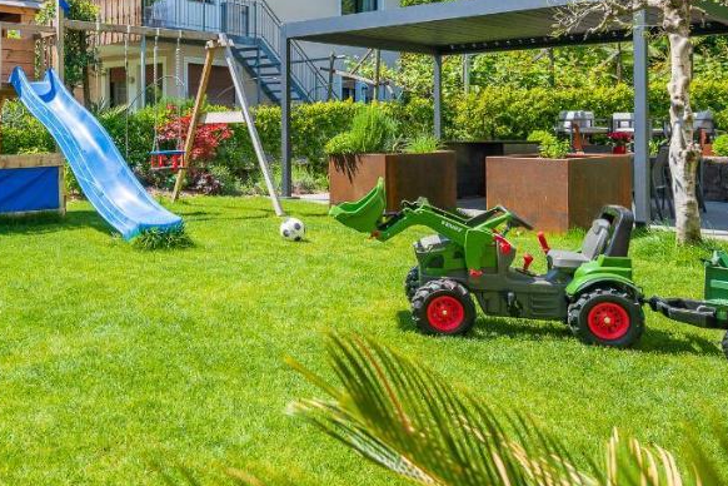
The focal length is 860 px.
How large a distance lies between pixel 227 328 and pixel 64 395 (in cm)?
158

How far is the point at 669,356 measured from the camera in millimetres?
5494

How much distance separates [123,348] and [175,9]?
1748cm

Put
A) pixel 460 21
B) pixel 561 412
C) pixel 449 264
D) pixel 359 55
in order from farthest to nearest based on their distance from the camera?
1. pixel 359 55
2. pixel 460 21
3. pixel 449 264
4. pixel 561 412

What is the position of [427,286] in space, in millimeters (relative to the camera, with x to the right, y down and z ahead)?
(387, 277, 5730)

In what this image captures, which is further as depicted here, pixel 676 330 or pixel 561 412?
pixel 676 330

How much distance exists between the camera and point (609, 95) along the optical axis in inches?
718

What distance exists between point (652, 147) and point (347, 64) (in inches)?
478

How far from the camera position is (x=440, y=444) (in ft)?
3.89

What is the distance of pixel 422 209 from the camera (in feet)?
20.4

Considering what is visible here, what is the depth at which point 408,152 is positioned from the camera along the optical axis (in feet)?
42.0

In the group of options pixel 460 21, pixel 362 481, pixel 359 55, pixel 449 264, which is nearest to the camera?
pixel 362 481

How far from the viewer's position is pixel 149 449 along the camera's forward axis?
3.54 meters

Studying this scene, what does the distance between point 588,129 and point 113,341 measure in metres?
11.5

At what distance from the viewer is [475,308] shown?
589cm

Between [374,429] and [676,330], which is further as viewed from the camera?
[676,330]

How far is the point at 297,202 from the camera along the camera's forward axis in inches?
541

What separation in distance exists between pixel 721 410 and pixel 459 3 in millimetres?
8277

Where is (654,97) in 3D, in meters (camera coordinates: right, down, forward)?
(5.33, -2.75, 17.08)

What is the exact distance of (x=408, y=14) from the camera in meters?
12.1

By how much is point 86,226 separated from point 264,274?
432 centimetres

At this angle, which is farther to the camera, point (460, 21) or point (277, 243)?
point (460, 21)

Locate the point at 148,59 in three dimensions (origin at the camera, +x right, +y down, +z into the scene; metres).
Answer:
(-5.69, -4.84, 21.87)
